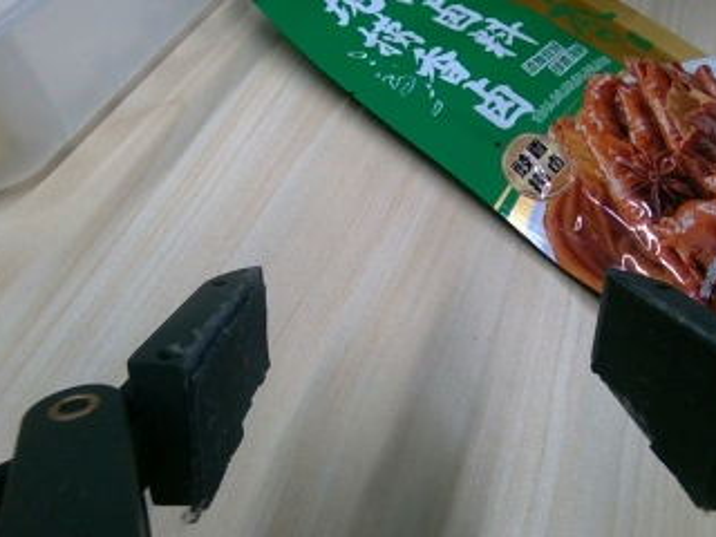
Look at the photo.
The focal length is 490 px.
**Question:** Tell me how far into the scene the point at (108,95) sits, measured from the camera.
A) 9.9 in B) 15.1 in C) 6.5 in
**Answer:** C

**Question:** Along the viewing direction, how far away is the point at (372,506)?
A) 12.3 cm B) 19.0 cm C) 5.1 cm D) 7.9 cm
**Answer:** A

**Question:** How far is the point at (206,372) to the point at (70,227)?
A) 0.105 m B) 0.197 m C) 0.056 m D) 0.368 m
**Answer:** A

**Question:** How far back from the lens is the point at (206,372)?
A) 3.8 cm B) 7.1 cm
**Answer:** B

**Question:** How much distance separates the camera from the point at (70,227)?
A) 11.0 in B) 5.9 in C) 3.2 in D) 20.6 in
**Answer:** B

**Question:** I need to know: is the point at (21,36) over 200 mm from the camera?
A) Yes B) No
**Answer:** B

